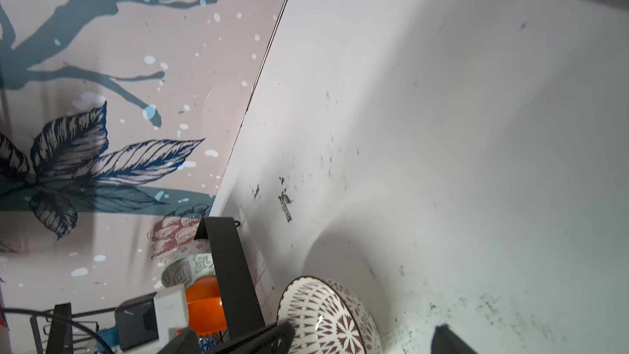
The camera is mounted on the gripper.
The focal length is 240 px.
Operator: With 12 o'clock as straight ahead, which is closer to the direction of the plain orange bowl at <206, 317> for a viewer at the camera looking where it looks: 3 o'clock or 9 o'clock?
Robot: 9 o'clock.
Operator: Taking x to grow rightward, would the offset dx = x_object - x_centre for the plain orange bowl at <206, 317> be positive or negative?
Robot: Negative.
